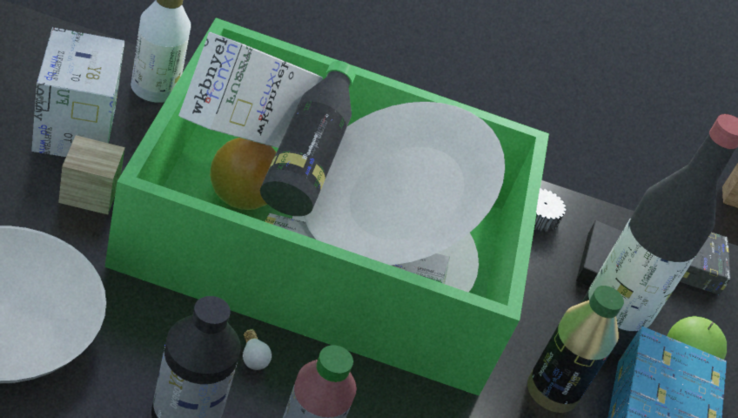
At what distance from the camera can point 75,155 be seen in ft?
3.859

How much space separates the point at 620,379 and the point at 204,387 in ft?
1.506

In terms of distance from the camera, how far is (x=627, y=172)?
9.871ft

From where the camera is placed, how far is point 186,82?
3.933ft

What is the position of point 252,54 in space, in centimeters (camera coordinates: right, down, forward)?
(-11.2, -14.9, 110.0)

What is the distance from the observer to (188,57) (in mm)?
2881

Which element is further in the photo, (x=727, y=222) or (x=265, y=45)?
(x=727, y=222)

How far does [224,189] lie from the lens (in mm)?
1212

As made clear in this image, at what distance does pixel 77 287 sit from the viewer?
3.583ft

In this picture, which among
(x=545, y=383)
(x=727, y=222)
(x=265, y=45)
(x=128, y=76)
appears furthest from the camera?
(x=727, y=222)

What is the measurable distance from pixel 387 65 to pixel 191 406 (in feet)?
7.110

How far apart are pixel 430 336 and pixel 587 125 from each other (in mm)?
2100

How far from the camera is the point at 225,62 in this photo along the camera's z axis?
1.084 m

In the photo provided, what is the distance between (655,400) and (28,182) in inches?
26.89

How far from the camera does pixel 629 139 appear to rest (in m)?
3.118

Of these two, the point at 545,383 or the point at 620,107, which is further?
the point at 620,107

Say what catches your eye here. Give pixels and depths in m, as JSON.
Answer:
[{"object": "plate", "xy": [408, 182], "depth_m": 1.184}, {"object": "block", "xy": [90, 174], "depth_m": 1.165}]

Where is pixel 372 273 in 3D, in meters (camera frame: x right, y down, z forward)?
(0.004, 0.061, 1.077)
